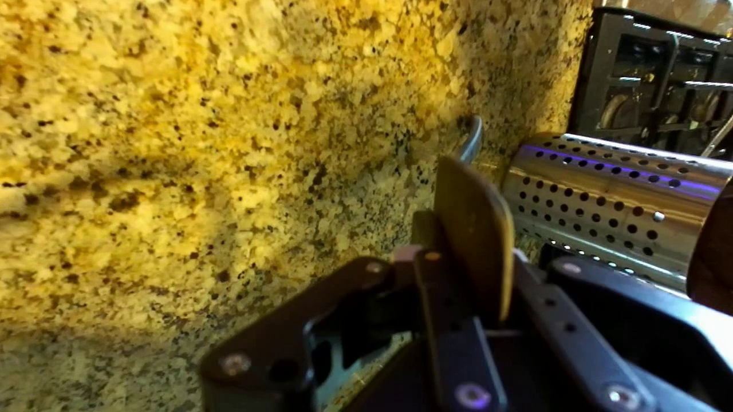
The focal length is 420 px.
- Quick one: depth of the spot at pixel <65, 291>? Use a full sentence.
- The estimated depth of the spot at pixel <65, 291> from the camera is 235 millimeters.
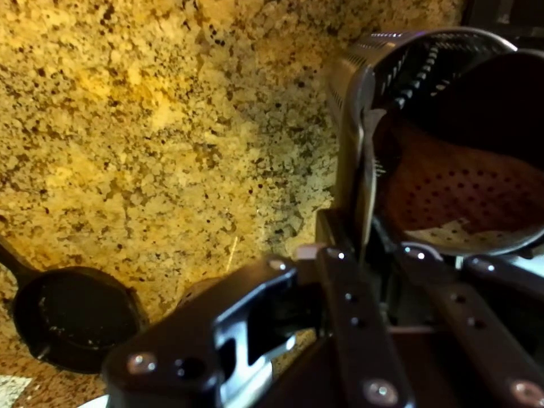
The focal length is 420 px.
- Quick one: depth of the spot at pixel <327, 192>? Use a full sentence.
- The estimated depth of the spot at pixel <327, 192> from the camera is 471 millimeters.
